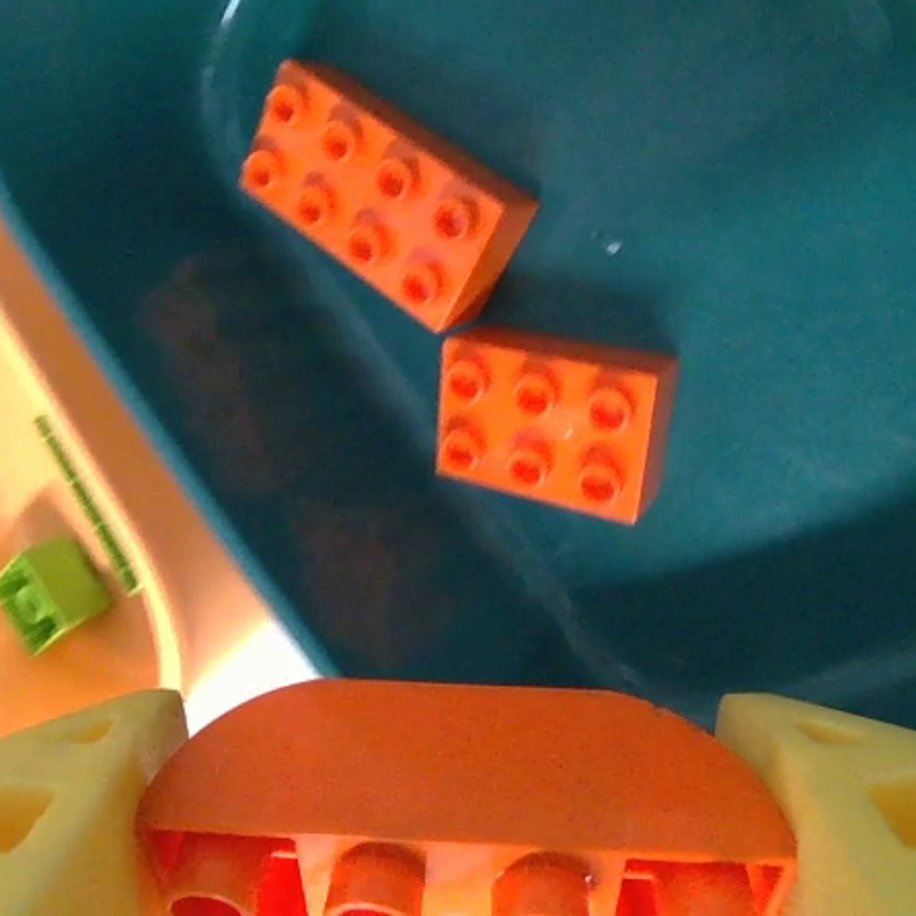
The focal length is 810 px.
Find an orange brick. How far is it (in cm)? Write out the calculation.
Location: (389, 198)
Endpoints: (261, 119), (498, 274)
Size in the image = √((498 - 261)² + (274 - 119)²) = 283 px
Physical size ≈ 6.4 cm
Depth = focal length · physical size / size in the image = 810 · 6.4 / 283 = 18.3 cm
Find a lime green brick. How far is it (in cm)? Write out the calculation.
Location: (48, 592)
Endpoints: (23, 551), (73, 629)
Size in the image = √((73 - 23)² + (629 - 551)²) = 93 px
Physical size ≈ 3.3 cm
Depth = focal length · physical size / size in the image = 810 · 3.3 / 93 = 28.7 cm
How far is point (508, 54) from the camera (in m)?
0.17
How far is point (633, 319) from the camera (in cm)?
17.7
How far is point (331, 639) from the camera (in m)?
0.16
